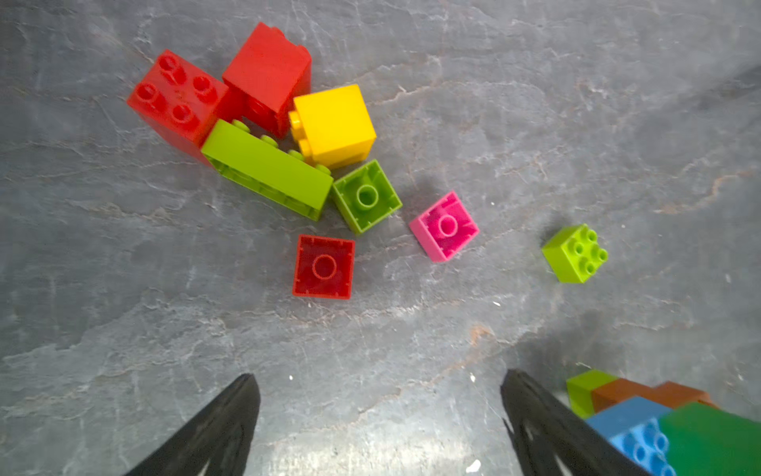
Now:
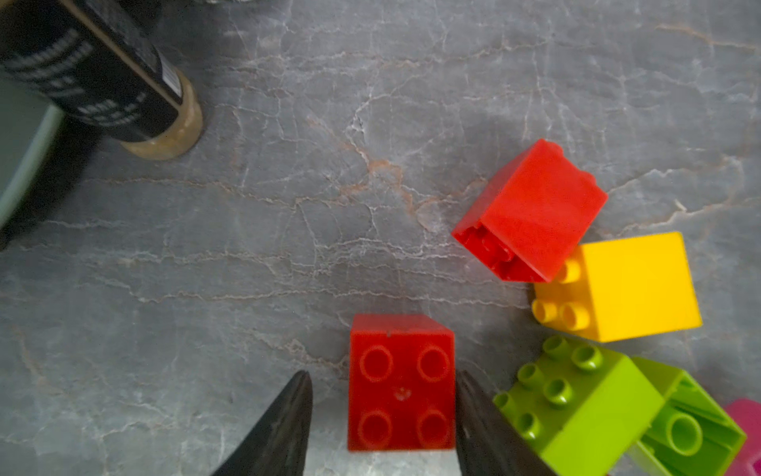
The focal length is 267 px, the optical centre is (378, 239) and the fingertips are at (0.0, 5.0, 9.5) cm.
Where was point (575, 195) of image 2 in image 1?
[288, 63]
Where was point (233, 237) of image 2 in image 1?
[35, 129]
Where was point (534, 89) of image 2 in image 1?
[290, 10]
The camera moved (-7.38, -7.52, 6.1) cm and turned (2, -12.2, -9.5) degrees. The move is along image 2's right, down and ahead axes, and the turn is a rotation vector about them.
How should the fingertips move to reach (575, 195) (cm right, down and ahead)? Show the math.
Same point in image 1: (288, 63)
Lens distortion: small
Corrected for the turn = (288, 63) rotated by (-2, 12.2, 9.5) degrees = (376, 75)
Parallax in x = 376 − 575 = -199 px
Pixels from centre = 376 − 378 = -2 px
Depth = (focal length × move right − pixels from centre × move ahead) / parallax = (267 × (-7.38) − (-2) × 6.1) / (-199) = (-1970.46 − (-12.2)) / (-199) = -1958.26 / (-199) = 9.8 cm
Right of the camera = (x − centre x) × depth / focal length = (575 − 378) × 9.8 / 267 = 7.2 cm
Down from the camera = (y − centre y) × depth / focal length = (195 − 239) × 9.8 / 267 = -1.6 cm
From the fingertips = (right, down, depth) − fingertips = (7.2, -1.6, 9.8) − (0.0, 5.0, 9.5) = (7.2, -6.6, 0.3) cm
Between the fingers? no
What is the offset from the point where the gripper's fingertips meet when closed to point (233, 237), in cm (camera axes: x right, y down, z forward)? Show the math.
Same point in image 1: (35, 129)
Lens distortion: small
Corrected for the turn = (35, 129) rotated by (-2, 12.2, 9.5) degrees = (174, 120)
Parallax in y = 120 − 237 = -117 px
Pixels from centre = 120 − 239 = -119 px
Depth = (focal length × move down − pixels from centre × move ahead) / parallax = (267 × (-7.52) − (-119) × 6.1) / (-117) = (-2007.84 − (-725.9)) / (-117) = -1281.94 / (-117) = 11.0 cm
Right of the camera = (x − centre x) × depth / focal length = (233 − 378) × 11.0 / 267 = -6.0 cm
Down from the camera = (y − centre y) × depth / focal length = (237 − 239) × 11.0 / 267 = -0.1 cm
From the fingertips = (right, down, depth) − fingertips = (-6.0, -0.1, 11.0) − (0.0, 5.0, 9.5) = (-6.0, -5.1, 1.5) cm
Between the fingers? no
